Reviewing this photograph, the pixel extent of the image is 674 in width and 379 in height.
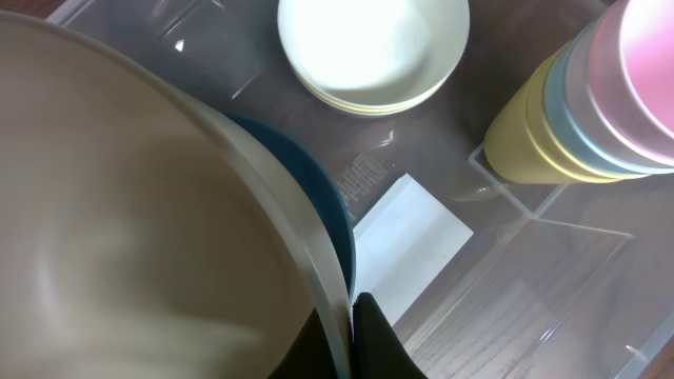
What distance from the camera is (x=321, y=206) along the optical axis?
197 mm

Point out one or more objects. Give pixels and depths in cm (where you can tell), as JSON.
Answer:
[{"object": "stacked cups", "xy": [590, 116], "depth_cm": 13.8}, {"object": "cream bowls", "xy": [375, 53], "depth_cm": 26.8}, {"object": "beige bowl", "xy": [138, 211], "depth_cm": 13.3}, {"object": "pale label", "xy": [410, 247], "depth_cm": 27.0}, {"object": "blue bowl", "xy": [320, 205]}]

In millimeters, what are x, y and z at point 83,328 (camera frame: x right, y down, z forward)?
(-102, 55, 135)

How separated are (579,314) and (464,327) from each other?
9.3 centimetres

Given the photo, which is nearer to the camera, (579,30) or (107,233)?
(107,233)

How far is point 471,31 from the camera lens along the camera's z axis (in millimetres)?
293

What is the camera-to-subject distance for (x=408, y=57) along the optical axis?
26.3 cm

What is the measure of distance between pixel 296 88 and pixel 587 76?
0.20 meters

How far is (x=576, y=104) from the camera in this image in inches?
5.66

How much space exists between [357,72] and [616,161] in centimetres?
18.2

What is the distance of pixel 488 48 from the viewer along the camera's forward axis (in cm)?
29.1

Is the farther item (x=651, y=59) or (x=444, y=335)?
(x=444, y=335)

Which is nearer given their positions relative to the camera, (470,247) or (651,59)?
(651,59)

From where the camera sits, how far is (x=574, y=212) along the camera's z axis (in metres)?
0.28

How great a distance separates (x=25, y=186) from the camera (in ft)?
0.40

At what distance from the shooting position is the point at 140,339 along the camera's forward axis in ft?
0.45

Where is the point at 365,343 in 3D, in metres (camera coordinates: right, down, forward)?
(0.005, 0.030, 0.066)

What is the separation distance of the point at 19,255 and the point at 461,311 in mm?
265
